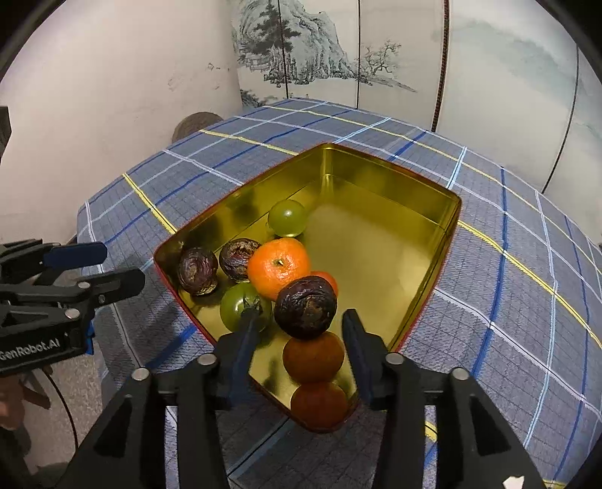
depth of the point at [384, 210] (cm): 24
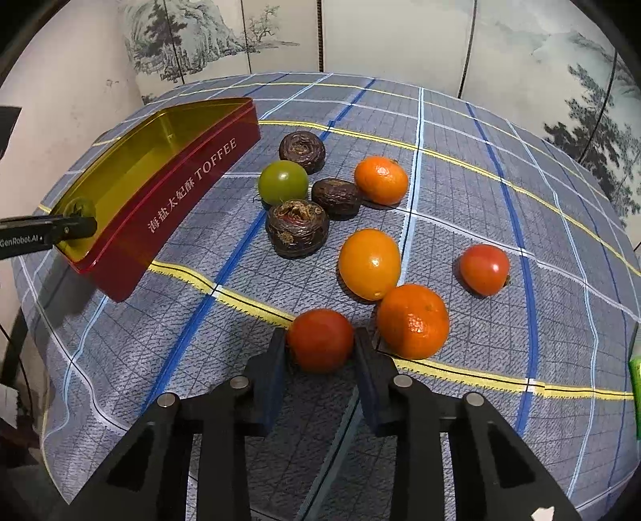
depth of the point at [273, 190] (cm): 16
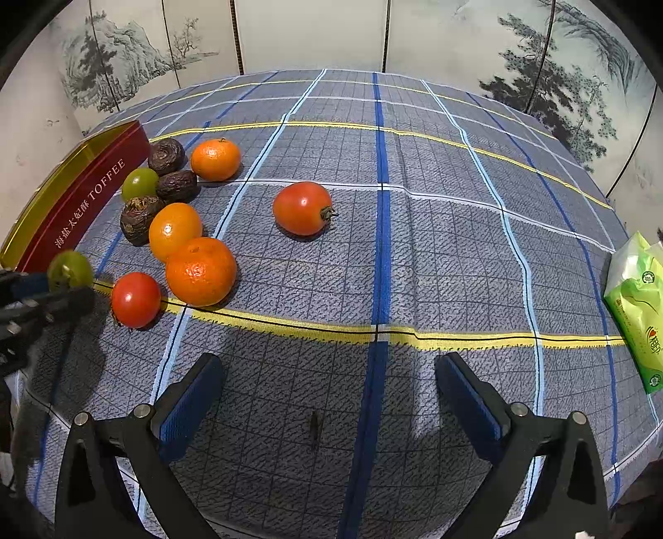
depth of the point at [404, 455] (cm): 9
